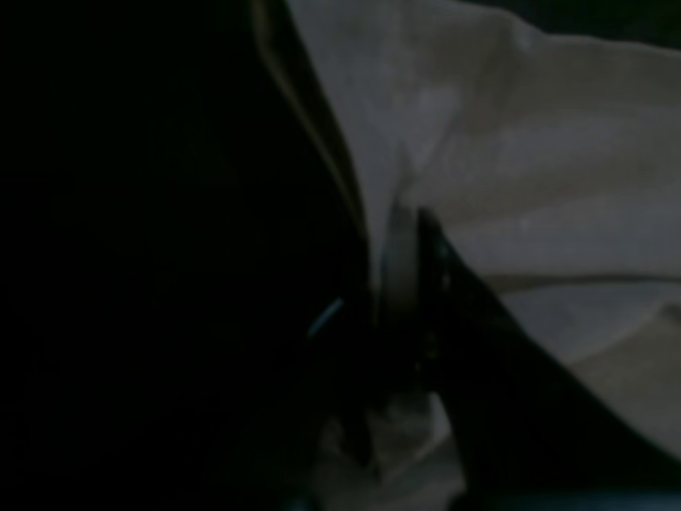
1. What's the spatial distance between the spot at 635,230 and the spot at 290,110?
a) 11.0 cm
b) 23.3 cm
a)
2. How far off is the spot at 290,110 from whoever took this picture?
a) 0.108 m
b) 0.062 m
a)
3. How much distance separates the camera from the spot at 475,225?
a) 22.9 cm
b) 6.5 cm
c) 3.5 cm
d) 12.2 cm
d)
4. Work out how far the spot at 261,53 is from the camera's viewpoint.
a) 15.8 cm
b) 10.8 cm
b)
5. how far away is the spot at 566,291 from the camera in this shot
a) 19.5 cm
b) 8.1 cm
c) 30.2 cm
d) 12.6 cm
d)
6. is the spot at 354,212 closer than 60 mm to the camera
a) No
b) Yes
a)
